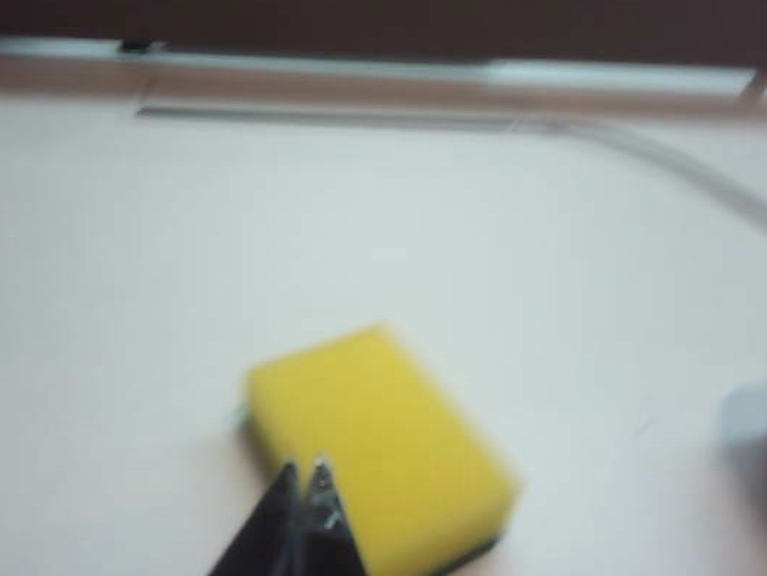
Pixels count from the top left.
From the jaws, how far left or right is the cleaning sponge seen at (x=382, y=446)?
Right: 1.2 centimeters.
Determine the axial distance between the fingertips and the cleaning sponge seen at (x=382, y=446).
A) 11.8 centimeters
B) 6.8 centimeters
A
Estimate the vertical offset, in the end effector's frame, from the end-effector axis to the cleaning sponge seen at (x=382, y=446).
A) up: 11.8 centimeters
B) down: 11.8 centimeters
B
